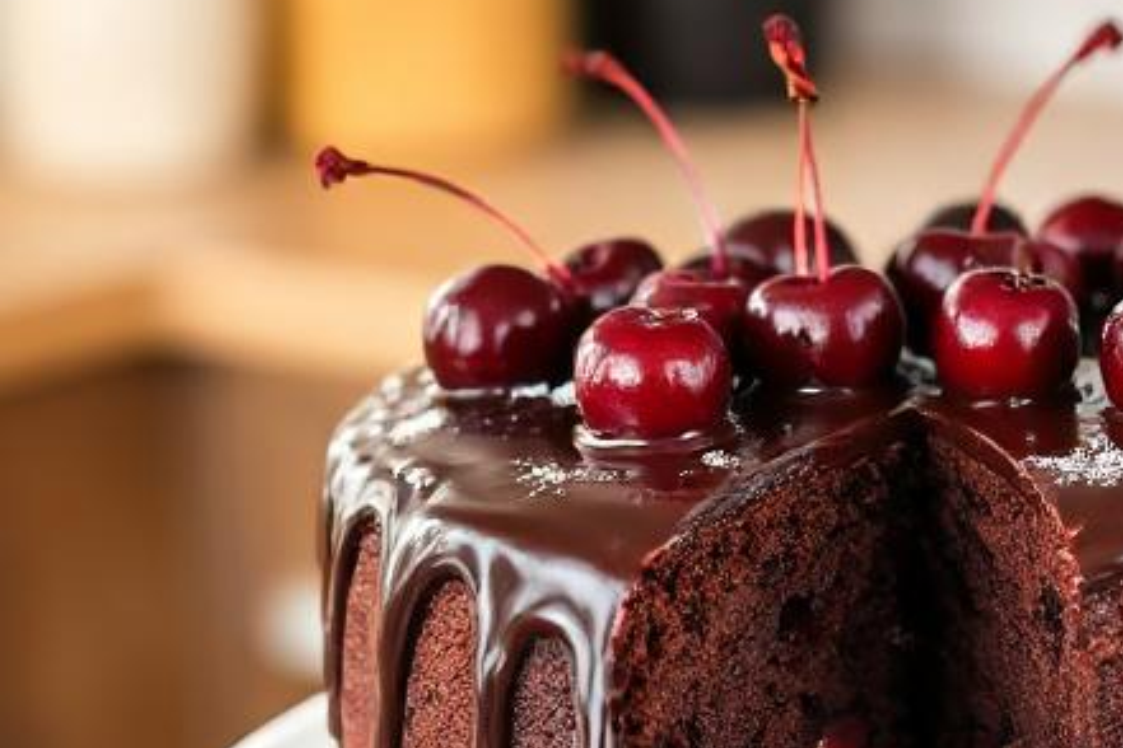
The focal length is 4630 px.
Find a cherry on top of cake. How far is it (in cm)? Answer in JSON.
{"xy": [818, 288], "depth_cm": 73.7}
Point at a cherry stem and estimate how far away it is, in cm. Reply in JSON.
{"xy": [805, 143], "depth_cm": 72.3}
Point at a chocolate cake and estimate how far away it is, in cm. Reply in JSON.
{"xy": [907, 660], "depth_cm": 77.4}
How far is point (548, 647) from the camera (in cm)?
70.4
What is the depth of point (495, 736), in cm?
70.7
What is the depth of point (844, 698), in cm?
76.1
